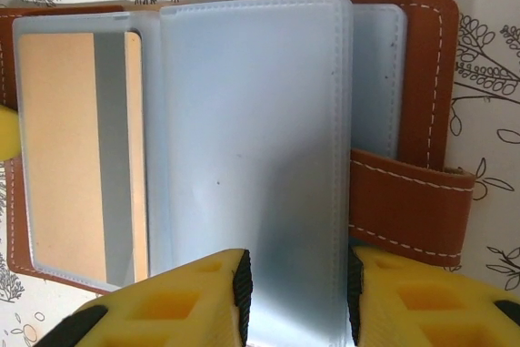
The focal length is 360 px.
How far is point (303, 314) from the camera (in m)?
0.097
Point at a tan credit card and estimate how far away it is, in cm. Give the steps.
Pixel: (82, 110)
Edge pixels: (79, 33), (86, 278)
Span in the image = √((86 - 79)² + (278 - 33)²) = 245 px
True span ≈ 8.7 cm
Distance = focal length × true span / span in the image = 360 × 8.7 / 245 = 12.8 cm
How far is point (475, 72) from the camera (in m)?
0.085
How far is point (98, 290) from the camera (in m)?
0.142
